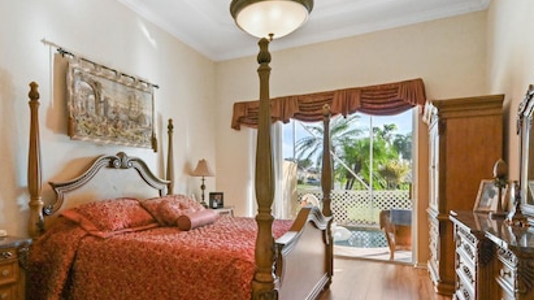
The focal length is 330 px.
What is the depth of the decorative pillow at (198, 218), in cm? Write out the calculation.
Opposite edges: (176, 225), (219, 213)
Physical size ≈ 41.4 cm
Size in the image = √((219 − 176)² + (225 − 213)²) = 45 px
Distance from the camera = focal length × physical size ÷ size in the image = 330 × 41.4 ÷ 45 = 303.6 cm
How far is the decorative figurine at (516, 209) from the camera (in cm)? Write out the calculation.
Opposite edges: (513, 181), (522, 227)
Physical size ≈ 28.2 cm
Size in the image = √((522 − 513)² + (227 − 181)²) = 47 px
Distance from the camera = focal length × physical size ÷ size in the image = 330 × 28.2 ÷ 47 = 198.0 cm
